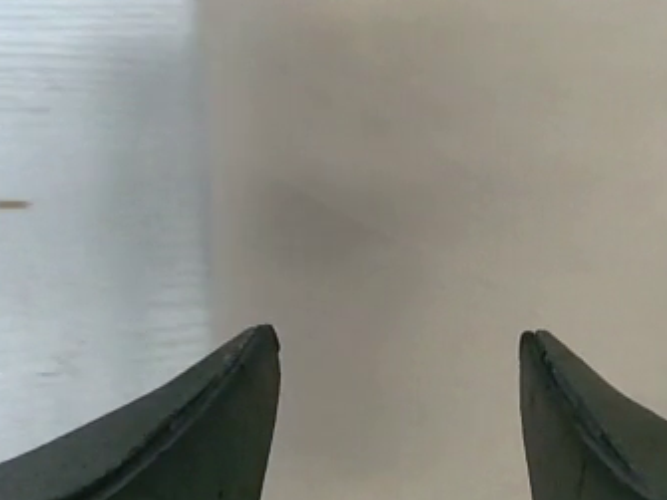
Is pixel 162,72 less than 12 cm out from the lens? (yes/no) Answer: no
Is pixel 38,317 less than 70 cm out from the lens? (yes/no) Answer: yes
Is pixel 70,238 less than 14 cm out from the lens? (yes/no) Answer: no
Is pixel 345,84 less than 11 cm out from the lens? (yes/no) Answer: no
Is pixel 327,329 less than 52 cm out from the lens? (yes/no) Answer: yes
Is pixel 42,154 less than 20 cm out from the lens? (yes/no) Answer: no
